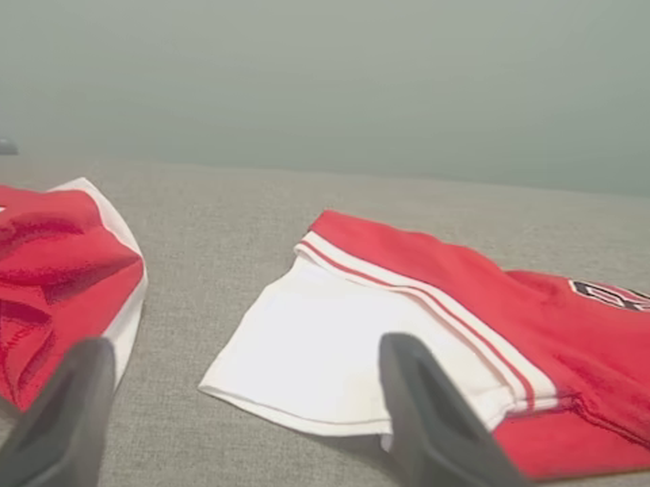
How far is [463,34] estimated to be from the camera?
0.773 m

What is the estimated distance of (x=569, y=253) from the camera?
429 mm

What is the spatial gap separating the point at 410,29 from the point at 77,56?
38.0 centimetres

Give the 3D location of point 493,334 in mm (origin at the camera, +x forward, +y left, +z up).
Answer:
(307, -76, -42)

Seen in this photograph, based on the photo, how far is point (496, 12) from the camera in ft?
2.503

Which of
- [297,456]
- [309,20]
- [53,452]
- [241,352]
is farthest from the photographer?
[309,20]

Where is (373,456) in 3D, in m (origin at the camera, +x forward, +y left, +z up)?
(0.268, -0.020, -0.088)

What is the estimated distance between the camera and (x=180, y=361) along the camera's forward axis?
0.302 meters

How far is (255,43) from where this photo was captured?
0.770 m

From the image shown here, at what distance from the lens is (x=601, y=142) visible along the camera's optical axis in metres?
0.846

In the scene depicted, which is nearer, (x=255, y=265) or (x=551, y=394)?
(x=551, y=394)

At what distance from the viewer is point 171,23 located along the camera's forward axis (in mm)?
756

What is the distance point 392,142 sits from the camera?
838 millimetres

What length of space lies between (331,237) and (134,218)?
5.20 inches

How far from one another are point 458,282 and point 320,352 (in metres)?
0.087

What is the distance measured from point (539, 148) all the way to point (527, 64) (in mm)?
106

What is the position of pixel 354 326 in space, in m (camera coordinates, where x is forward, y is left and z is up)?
(0.313, -0.013, -0.040)

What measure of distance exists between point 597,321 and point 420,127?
1.773 ft

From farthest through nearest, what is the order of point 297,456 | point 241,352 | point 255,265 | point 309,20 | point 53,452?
1. point 309,20
2. point 255,265
3. point 241,352
4. point 297,456
5. point 53,452

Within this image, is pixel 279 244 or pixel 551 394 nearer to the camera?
pixel 551 394

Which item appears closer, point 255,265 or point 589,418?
point 589,418

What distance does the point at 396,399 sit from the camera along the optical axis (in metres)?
0.095

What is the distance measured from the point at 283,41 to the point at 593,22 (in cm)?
33.7
